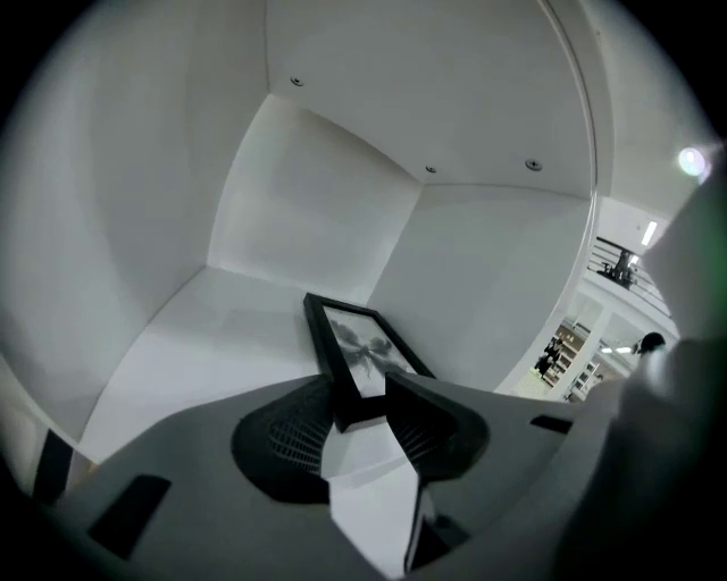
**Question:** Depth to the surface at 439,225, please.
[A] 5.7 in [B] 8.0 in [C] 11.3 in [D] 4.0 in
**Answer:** B

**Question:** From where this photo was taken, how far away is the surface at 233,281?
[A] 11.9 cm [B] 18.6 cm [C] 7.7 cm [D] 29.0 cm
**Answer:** B

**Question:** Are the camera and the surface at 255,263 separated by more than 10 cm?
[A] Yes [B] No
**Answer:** A

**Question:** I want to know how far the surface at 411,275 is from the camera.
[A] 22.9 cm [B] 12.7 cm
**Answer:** A

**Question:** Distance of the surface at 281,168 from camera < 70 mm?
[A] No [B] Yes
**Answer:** A

